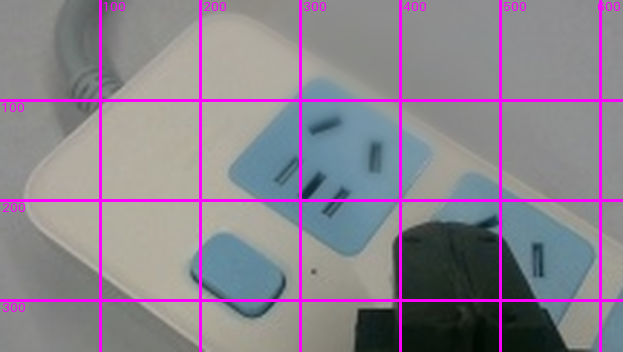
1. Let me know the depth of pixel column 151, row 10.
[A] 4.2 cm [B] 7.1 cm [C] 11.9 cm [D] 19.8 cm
[D]
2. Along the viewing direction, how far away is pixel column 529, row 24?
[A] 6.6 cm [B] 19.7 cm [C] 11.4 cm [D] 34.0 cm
[B]
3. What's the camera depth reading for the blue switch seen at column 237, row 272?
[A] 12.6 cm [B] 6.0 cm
[A]
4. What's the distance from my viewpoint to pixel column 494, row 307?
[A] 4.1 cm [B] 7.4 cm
[B]
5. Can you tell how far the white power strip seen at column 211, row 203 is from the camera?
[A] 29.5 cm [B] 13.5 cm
[B]
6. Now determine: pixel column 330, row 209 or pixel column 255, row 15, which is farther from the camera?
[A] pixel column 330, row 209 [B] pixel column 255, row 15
[B]
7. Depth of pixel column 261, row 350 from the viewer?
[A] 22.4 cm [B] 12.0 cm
[B]
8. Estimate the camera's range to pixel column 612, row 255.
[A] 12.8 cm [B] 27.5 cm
[A]
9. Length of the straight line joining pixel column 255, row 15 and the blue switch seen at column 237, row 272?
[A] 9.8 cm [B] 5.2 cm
[A]
